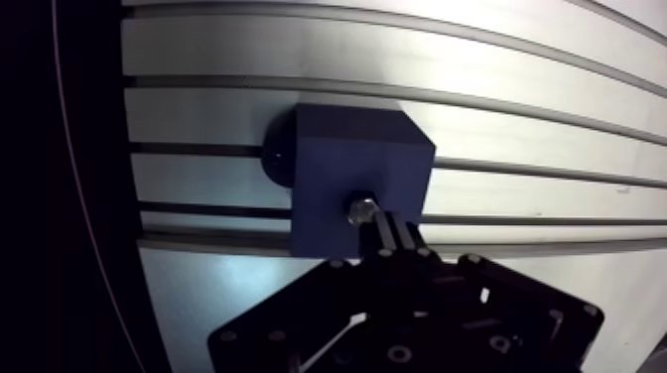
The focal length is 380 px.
How far into the scene is point (590, 70), counting from the camera? (Unit: cm) Format: JSON -> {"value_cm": 24.6}
How far into the scene is point (220, 99), counting from the camera? (Unit: cm) Format: JSON -> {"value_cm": 24.8}
How far into the scene is the table located at (517, 120), counting from the camera? (Unit: cm) Format: JSON -> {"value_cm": 26.4}
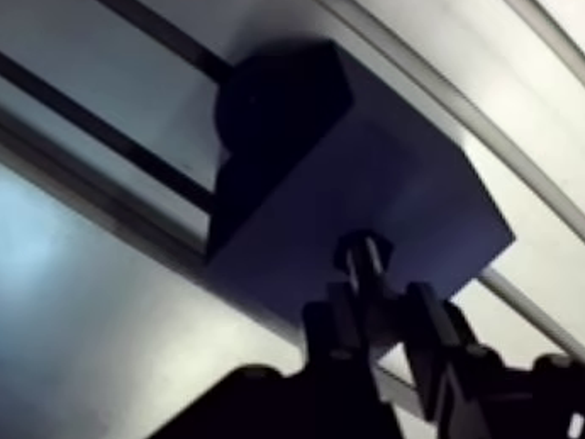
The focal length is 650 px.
How far into the scene is point (423, 360), counting from the camera? (Unit: cm) Format: JSON -> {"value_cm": 15.2}
How far into the scene is point (370, 119), counting from the camera? (Unit: cm) Format: JSON -> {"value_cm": 18.6}
How far into the scene is point (341, 160), counting from the camera? (Unit: cm) Format: JSON -> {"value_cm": 19.0}
